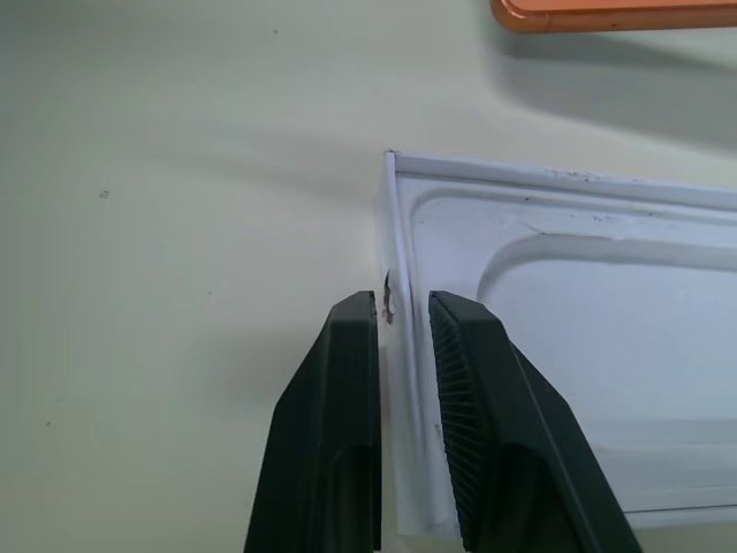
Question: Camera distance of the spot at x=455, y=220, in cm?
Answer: 11.8 cm from the camera.

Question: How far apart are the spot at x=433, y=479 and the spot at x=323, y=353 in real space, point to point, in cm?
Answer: approx 3.3 cm

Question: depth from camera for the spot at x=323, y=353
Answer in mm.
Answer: 71 mm or so.

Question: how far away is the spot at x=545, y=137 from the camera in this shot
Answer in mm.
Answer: Around 171 mm.

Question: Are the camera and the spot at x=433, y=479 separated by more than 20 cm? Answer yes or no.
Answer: No

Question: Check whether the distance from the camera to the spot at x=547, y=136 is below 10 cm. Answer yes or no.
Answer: No

